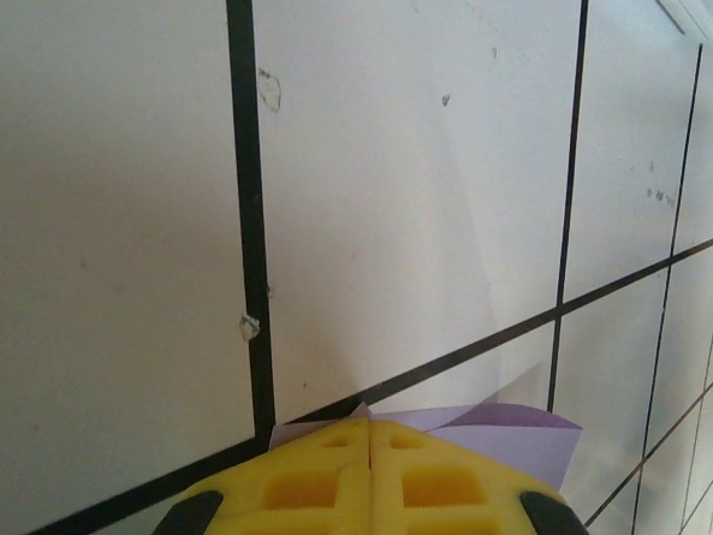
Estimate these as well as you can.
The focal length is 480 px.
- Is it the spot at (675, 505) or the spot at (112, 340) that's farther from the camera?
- the spot at (675, 505)
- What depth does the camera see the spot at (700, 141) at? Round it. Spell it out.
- twenty-one centimetres
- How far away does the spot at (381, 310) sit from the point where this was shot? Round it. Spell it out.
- nine centimetres
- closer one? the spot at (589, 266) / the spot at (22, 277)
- the spot at (22, 277)
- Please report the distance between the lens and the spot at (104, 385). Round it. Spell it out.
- six centimetres
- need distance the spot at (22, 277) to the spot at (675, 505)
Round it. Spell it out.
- thirty-seven centimetres
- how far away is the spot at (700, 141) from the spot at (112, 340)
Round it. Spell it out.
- twenty-four centimetres
